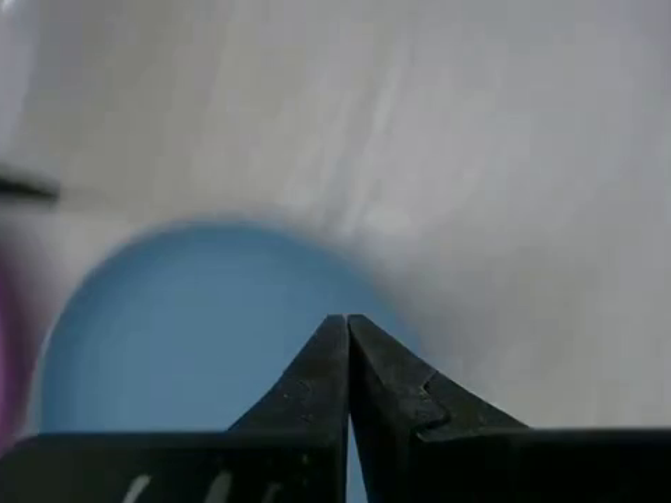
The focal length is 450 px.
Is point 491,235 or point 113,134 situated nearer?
point 491,235

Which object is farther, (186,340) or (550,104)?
(186,340)

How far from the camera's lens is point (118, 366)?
0.717ft

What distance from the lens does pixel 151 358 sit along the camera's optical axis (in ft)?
0.725

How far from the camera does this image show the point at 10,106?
0.249 meters

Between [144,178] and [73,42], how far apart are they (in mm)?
88

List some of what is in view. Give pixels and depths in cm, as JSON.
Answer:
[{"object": "blue plate", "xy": [195, 329], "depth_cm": 22.1}]

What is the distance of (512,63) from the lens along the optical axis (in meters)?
0.188

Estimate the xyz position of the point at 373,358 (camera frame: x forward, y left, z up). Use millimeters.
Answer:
(78, -6, -18)

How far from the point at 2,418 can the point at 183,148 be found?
0.177m

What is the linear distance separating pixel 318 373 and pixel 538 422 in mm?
157

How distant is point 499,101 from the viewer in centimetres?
19.0

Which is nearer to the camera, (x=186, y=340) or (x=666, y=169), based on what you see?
(x=666, y=169)

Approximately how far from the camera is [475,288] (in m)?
0.195

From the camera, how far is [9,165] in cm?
25.0

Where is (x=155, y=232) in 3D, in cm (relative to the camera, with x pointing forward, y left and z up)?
(20.7, 8.4, 0.9)

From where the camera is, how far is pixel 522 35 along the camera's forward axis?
0.614 ft

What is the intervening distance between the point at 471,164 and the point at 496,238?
0.107ft
